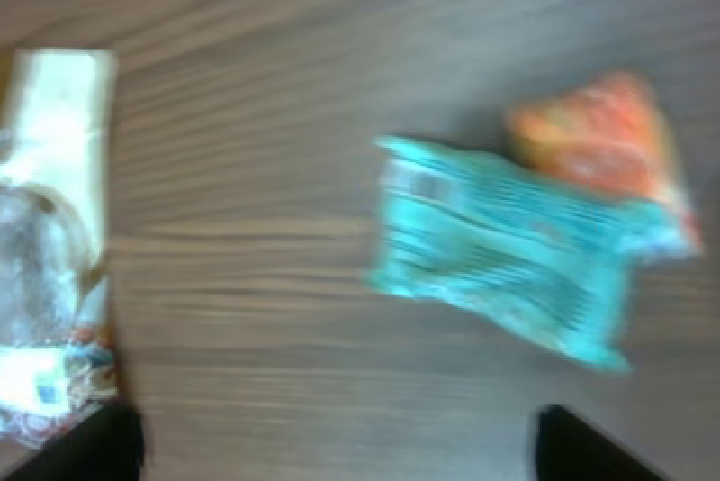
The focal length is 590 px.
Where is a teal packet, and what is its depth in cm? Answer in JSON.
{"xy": [506, 245], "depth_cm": 25.0}
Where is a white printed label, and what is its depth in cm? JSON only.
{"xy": [26, 381], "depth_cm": 32.7}
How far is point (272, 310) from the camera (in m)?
0.320
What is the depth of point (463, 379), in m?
0.300
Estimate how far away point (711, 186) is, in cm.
25.5
